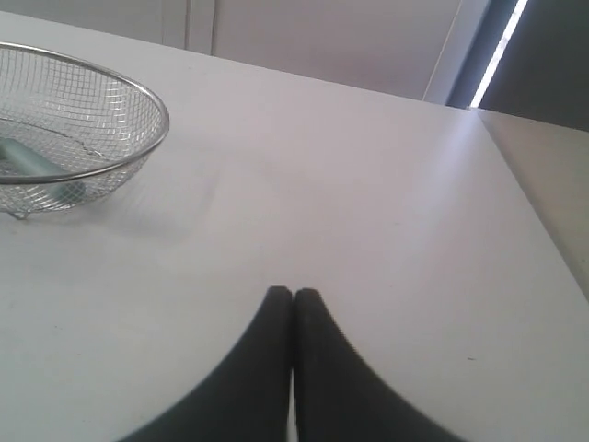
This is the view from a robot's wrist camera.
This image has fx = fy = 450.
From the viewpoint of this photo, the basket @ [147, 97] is 0.411 m away.
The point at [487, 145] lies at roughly 0.597 m from the camera.
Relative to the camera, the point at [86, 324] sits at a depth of 0.278 m.
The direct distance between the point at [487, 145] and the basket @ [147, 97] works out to 0.428 m.
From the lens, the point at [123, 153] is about 0.415 m away.
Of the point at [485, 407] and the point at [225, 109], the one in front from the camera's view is the point at [485, 407].
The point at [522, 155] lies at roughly 0.618 m from the camera.
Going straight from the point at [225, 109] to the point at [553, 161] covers 0.443 m.
